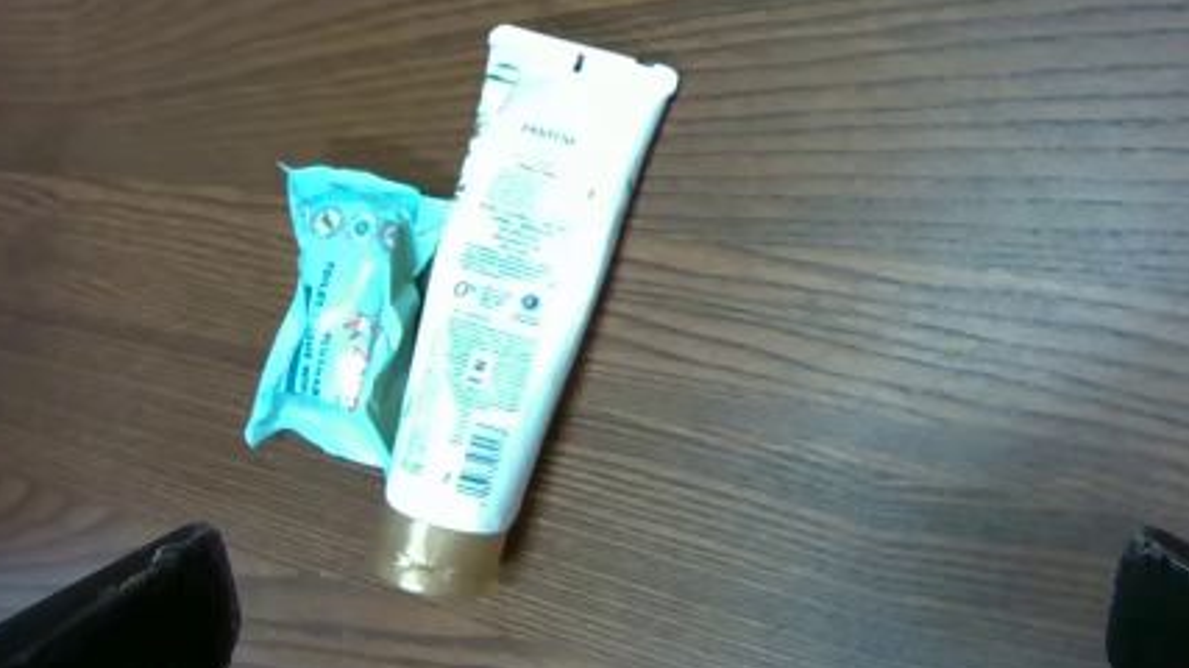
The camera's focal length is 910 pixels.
(1) The tube: how wide? Reply in plain English.
Solution: Close to 5.9 cm.
(2) How long is the tube physically? Reply in plain English.
Solution: It measures roughly 21.0 cm.
(3) how far is it the teal packet at pixel (x=371, y=221) to the tube at pixel (x=575, y=101)
Reply in plain English.
Solution: I'd say 10.0 cm.
(4) Looking at this photo, what's the depth of the teal packet? Reply in plain English.
Solution: I'd say 37.1 cm.
